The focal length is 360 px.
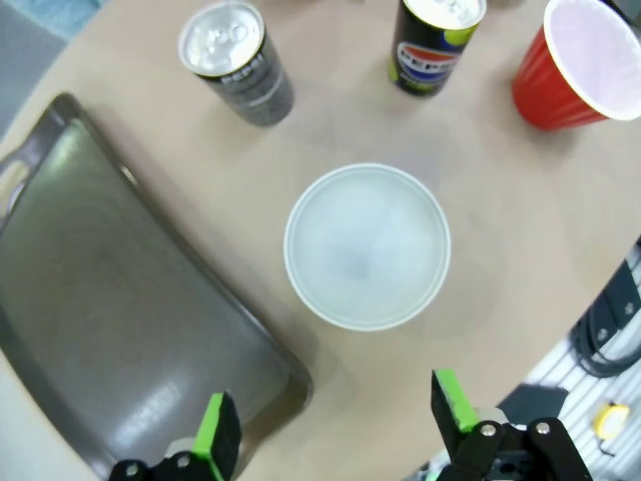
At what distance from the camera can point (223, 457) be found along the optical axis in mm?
101

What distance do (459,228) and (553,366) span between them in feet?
1.02

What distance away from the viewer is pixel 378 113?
0.28 metres

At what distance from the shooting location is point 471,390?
0.28 metres

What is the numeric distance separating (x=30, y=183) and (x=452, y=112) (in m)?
0.44

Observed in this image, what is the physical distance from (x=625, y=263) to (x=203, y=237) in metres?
0.54

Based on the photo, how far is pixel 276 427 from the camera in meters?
0.27

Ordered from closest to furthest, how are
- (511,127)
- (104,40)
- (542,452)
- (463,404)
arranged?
(542,452)
(463,404)
(511,127)
(104,40)

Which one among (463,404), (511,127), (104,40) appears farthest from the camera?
(104,40)

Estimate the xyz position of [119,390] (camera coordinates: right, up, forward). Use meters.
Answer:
(-0.202, -0.145, 0.307)

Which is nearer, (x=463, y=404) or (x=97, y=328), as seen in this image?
(x=463, y=404)

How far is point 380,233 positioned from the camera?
0.929 ft

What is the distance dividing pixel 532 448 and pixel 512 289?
228 millimetres

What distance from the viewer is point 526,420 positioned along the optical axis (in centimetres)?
40.0

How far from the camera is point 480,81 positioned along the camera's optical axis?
0.27 metres

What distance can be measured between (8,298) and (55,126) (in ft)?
0.70

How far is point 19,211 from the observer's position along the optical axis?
313mm

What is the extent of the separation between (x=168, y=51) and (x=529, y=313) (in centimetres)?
41.0

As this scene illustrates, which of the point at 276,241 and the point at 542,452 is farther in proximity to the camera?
the point at 276,241

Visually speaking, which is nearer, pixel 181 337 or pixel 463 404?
pixel 463 404

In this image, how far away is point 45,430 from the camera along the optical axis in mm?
324

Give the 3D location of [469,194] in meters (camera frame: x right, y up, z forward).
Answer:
(0.122, 0.042, 0.279)

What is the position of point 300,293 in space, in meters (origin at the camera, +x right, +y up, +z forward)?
(-0.013, -0.032, 0.247)
